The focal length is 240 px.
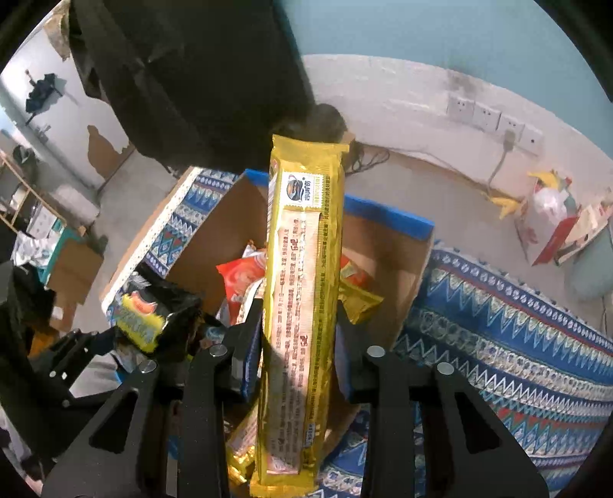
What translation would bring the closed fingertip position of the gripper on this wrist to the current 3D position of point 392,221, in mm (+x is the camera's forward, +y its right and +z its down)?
(65, 83, -59)

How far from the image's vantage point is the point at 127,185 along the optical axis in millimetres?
1490

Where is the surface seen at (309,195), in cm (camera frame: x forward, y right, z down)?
(10.0, 0.5, -2.3)

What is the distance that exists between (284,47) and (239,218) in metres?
0.653

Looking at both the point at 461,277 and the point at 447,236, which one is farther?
the point at 447,236

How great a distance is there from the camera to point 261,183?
276 millimetres

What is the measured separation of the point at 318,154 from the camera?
0.342ft

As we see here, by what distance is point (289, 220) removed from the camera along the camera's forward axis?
9.8cm

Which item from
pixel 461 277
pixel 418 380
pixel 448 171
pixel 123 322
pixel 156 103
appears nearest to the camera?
pixel 418 380

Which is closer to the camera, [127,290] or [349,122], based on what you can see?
[127,290]

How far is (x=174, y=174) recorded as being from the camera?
113.7 centimetres

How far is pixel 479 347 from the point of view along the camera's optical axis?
0.631 ft

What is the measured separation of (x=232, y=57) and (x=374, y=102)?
47.7 cm

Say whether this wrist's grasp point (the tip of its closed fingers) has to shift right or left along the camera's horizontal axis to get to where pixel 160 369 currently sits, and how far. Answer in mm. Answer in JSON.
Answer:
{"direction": "left", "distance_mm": 50}

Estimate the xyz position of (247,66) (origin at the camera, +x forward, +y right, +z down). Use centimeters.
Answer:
(50.6, -13.8, -50.5)

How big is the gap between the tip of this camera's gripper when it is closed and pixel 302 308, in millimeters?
37

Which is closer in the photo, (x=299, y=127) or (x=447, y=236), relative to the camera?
(x=447, y=236)

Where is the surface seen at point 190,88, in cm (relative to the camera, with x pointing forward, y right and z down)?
(42.9, -25.3, -38.1)

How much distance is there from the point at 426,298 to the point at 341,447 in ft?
0.616

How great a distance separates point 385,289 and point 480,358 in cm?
15.2

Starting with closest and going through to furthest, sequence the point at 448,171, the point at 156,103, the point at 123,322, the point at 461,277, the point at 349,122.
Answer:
the point at 123,322 < the point at 461,277 < the point at 156,103 < the point at 448,171 < the point at 349,122

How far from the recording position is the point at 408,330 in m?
0.222

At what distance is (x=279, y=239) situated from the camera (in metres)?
0.097

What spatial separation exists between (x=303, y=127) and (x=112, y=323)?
0.777m

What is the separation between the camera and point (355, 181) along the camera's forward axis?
82.8cm

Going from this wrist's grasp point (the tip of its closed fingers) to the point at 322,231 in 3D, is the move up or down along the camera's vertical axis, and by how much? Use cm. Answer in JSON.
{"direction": "up", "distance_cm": 4.3}

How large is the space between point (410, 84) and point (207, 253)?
0.714 meters
